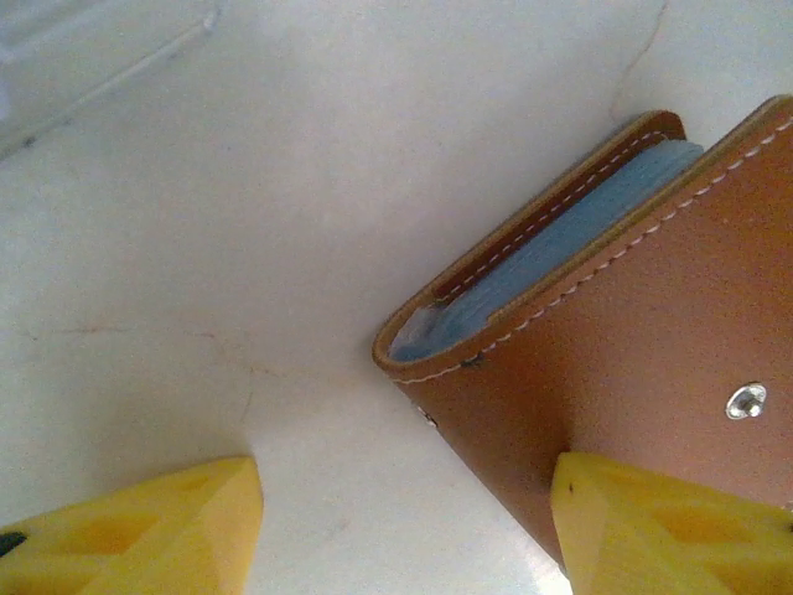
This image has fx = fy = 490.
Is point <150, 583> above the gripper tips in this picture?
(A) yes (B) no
(B)
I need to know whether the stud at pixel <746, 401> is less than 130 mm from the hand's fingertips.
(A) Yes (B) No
(A)
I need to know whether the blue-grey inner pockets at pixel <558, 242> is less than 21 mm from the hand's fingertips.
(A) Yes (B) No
(B)
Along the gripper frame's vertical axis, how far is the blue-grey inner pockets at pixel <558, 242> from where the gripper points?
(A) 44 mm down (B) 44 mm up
(B)
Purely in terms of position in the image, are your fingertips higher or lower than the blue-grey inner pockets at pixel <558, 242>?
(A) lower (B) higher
(A)
